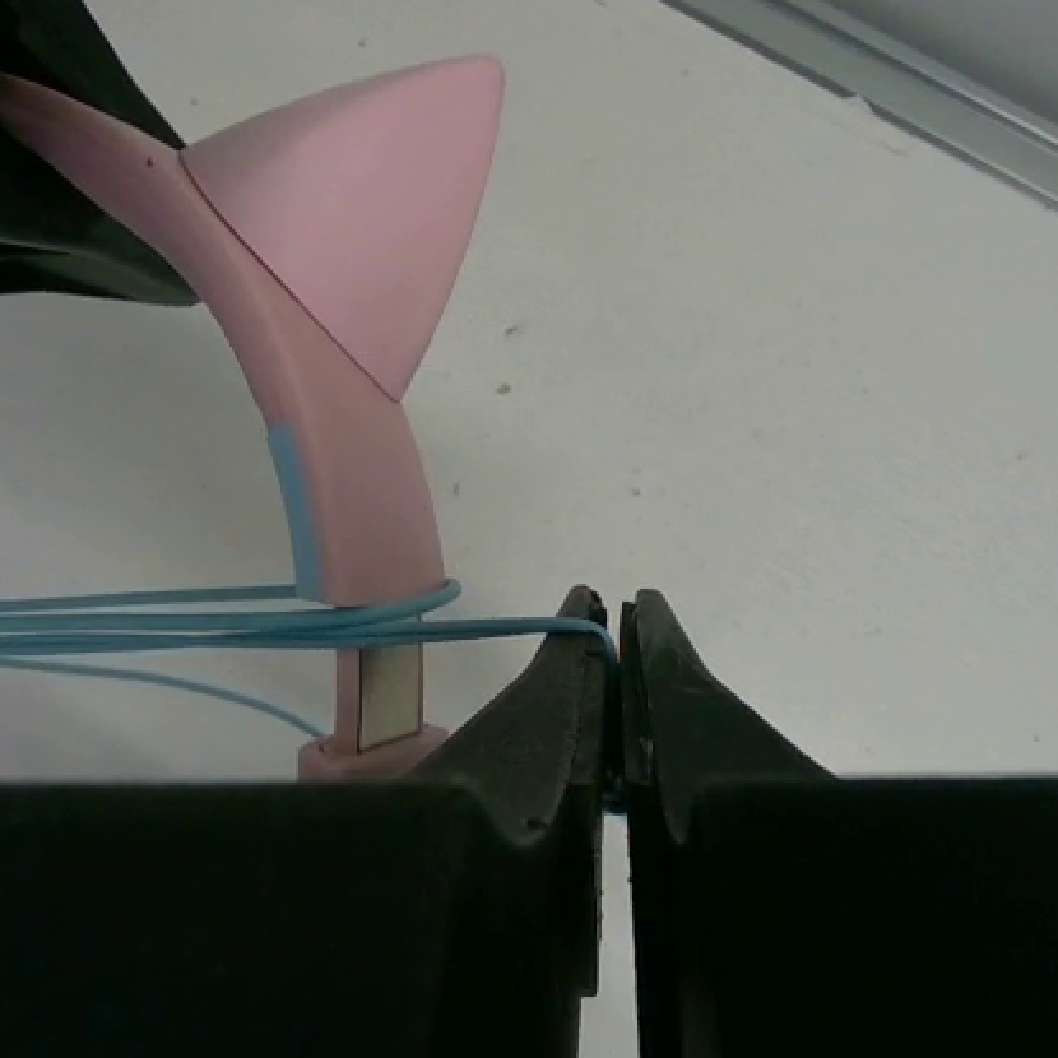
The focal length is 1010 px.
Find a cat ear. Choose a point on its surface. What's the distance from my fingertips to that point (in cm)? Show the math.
Where the fingertips would meet: at (615, 613), depth: about 14.9 cm
Cat ear: at (347, 187), depth: about 14.0 cm
Forward = object depth - fingertip depth = 14.0 - 14.9 = -0.9 cm
Right of the fingertips: about -3.7 cm
Down from the fingertips: about -6.1 cm
Distance = sqrt(forward^2 + right^2 + down^2) = sqrt((-0.9)^2 + (-3.7)^2 + (-6.1)^2) = 7.2 cm
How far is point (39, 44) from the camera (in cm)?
14.6
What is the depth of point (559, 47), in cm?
47.1
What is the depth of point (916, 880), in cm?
3.2
